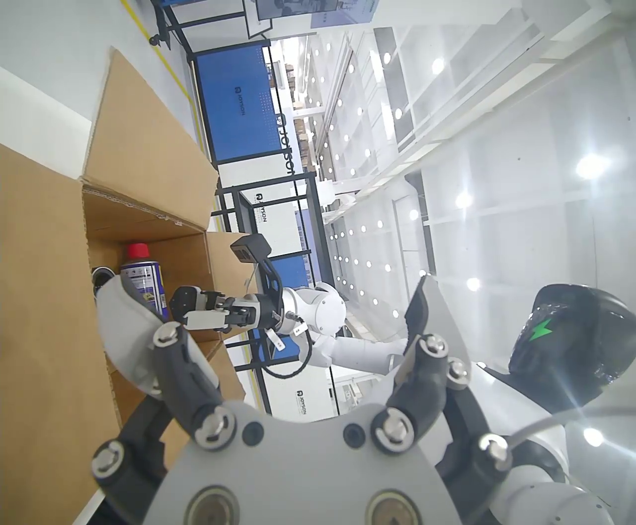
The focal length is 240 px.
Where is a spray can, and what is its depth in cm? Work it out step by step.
Position in the image: (141, 279)
Opposite edges: (127, 247), (167, 313)
Size in the image = √((167 − 127)² + (313 − 247)²) = 77 px
Real size ≈ 14.3 cm
Depth = focal length × real size / size in the image = 240 × 14.3 / 77 = 44.6 cm
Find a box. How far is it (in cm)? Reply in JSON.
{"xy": [44, 247], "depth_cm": 13.8}
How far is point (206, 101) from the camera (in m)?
3.206
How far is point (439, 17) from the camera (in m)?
2.975
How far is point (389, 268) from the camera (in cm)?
614.9
